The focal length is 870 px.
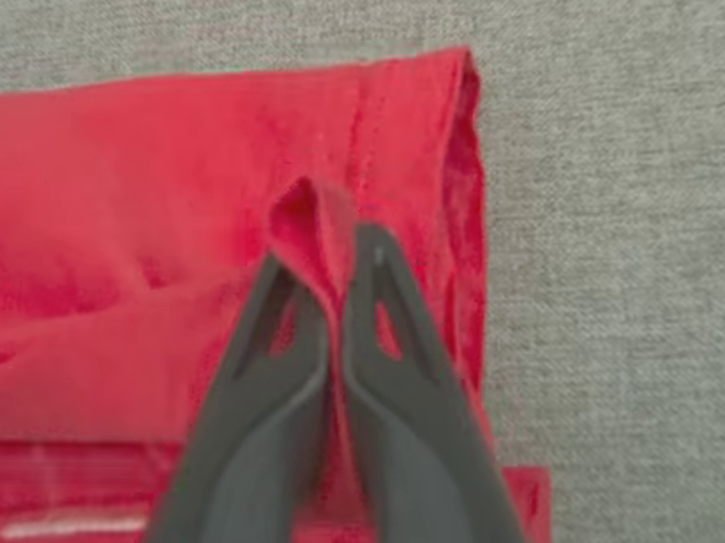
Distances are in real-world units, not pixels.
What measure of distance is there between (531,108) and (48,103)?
0.092 metres

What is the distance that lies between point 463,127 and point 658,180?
0.034 metres

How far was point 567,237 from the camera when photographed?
0.496ft

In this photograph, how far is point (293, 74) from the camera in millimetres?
155

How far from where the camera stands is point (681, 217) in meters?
0.148

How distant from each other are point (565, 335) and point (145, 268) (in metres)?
0.071

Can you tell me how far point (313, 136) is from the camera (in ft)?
0.482

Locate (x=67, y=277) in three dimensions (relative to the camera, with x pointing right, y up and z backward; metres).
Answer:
(-0.050, -0.001, -0.145)

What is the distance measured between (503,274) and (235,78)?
60mm

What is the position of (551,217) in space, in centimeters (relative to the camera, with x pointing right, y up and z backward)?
(3.2, 0.9, -15.2)

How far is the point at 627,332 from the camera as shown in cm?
14.7

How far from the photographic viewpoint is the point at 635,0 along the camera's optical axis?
159 millimetres

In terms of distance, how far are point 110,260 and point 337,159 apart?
4.2 cm

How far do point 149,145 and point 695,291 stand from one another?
96mm

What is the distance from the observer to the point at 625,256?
0.149m

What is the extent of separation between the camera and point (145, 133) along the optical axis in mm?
155

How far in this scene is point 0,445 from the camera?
0.147 metres

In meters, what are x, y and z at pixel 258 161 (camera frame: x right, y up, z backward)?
(-0.018, 0.019, -0.149)
